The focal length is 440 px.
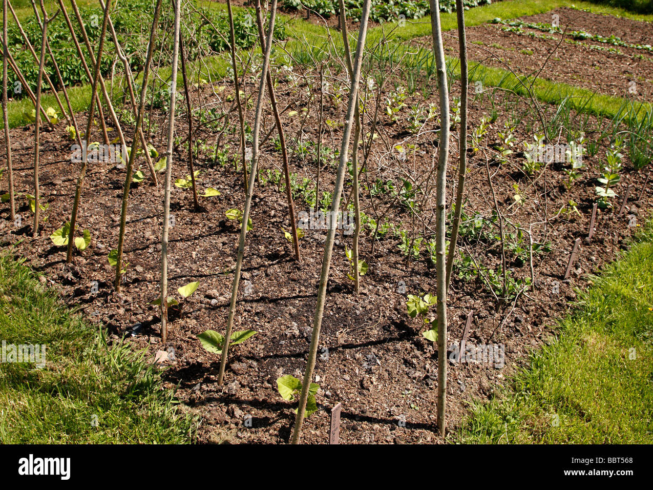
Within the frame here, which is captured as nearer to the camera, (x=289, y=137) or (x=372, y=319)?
(x=372, y=319)

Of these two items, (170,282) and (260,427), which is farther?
(170,282)

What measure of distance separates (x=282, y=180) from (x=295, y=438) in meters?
2.37

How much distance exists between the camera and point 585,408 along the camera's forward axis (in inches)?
87.8

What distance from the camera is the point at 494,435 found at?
80.3 inches

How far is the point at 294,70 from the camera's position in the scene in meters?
5.43

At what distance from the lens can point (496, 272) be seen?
9.70 ft

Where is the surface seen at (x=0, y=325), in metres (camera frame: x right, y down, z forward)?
(-1.75, 0.43, 2.35)

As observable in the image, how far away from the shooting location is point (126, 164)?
11.8 feet

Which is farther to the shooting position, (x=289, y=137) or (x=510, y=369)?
(x=289, y=137)

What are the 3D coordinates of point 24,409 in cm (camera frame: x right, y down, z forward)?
(-136, 74, 198)

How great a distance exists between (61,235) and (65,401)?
1215 mm

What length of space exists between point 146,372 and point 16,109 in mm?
3941

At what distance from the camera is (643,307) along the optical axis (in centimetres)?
286

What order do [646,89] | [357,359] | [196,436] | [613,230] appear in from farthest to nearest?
[646,89]
[613,230]
[357,359]
[196,436]

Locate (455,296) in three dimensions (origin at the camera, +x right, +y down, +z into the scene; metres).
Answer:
(0.81, 0.32, 2.77)

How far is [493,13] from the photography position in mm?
10483

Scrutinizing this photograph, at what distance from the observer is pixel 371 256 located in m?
3.02

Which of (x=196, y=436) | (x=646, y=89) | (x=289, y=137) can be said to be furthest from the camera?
(x=646, y=89)

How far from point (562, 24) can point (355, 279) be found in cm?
1057

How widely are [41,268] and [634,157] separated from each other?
16.4ft

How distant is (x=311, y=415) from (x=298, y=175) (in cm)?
222

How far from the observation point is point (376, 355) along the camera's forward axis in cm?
234
